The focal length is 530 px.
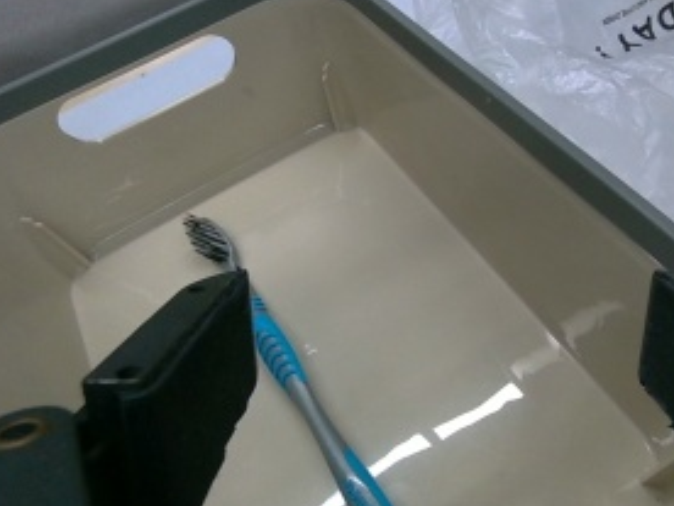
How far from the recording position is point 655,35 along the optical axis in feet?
0.909

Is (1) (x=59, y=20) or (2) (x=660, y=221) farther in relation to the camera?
(1) (x=59, y=20)

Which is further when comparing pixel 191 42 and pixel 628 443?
pixel 191 42

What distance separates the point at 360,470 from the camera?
0.618 feet

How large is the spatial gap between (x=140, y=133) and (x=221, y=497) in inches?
6.67

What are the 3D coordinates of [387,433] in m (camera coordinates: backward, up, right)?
(-0.201, -0.069, 0.020)

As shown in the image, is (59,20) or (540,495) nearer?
(540,495)

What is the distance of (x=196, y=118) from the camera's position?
0.275 m

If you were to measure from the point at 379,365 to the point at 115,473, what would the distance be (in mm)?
156

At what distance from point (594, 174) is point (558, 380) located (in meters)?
0.089

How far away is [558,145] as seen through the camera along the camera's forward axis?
15.1 centimetres

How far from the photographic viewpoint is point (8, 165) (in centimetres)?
24.9

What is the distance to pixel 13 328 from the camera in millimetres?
221

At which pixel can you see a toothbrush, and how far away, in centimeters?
(296, 399), 20.8 centimeters

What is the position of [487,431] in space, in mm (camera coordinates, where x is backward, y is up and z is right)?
(-191, -67, 56)

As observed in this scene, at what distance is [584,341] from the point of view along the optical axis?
0.187 metres

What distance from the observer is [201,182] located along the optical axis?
11.60 inches

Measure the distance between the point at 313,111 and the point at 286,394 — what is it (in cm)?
15.3
